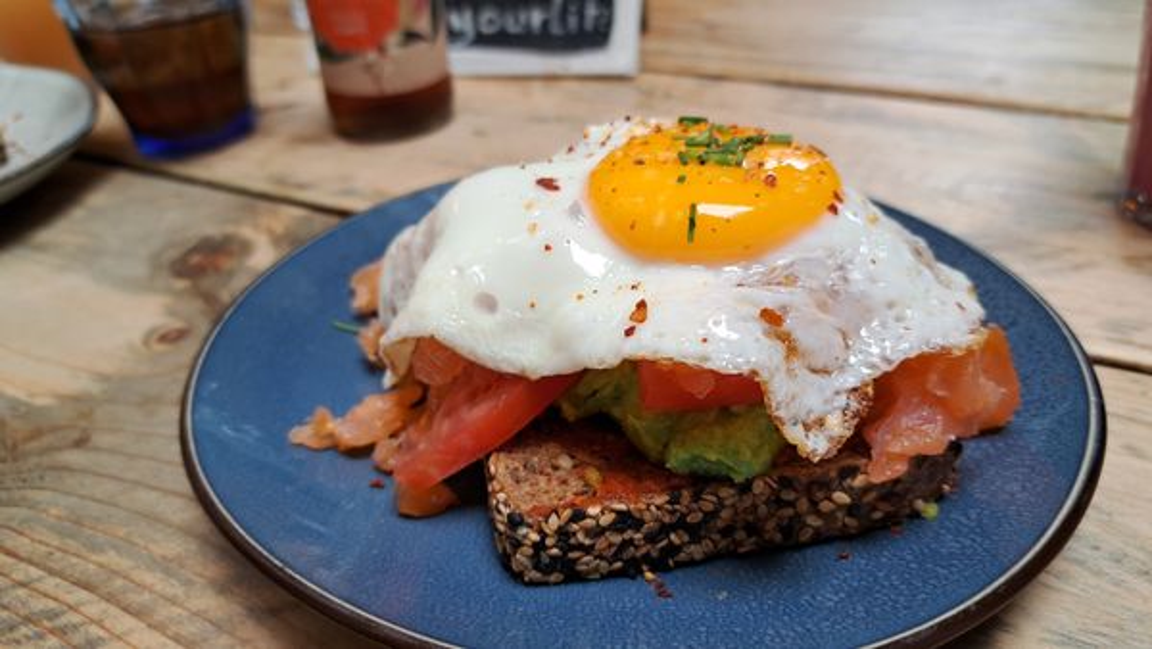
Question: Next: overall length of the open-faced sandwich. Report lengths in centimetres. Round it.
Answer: 12

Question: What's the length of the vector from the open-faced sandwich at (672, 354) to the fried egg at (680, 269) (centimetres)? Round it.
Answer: 2

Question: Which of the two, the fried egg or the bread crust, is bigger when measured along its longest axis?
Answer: fried egg

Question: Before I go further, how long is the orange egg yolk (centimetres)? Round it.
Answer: 5

